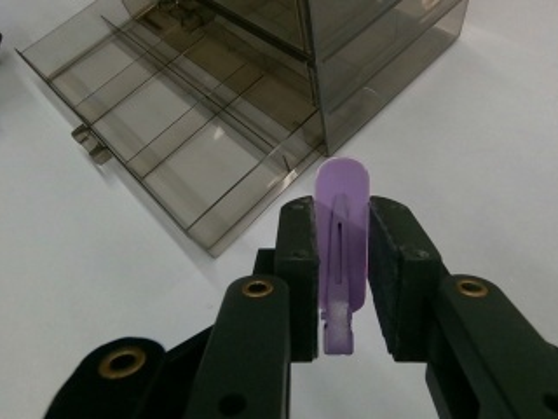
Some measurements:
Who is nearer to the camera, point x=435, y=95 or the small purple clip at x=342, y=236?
small purple clip at x=342, y=236

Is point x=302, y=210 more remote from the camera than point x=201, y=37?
no

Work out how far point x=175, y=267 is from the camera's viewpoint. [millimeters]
212

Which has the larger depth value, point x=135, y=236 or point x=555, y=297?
point x=135, y=236

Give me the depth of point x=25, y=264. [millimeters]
234

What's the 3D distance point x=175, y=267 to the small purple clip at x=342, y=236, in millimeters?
141

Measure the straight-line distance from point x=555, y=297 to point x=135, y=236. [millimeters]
221

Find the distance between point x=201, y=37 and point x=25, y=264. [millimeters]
198

